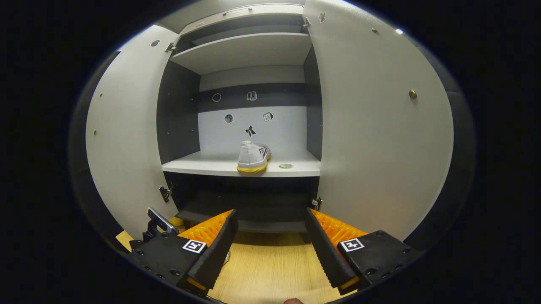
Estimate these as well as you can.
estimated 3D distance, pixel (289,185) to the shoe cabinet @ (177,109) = 0.586 metres.
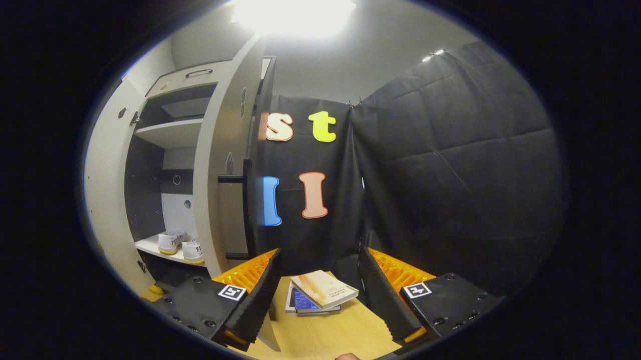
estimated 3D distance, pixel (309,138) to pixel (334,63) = 1.108 metres.
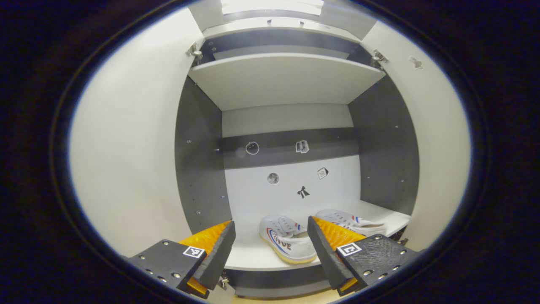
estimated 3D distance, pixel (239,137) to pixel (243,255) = 0.410 metres.
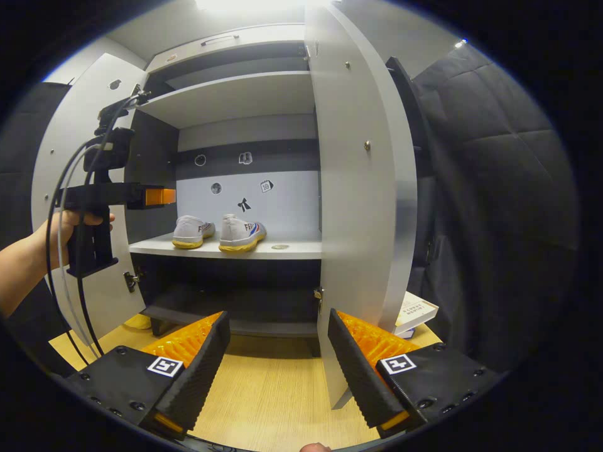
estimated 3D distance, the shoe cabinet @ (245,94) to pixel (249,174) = 0.288 metres.
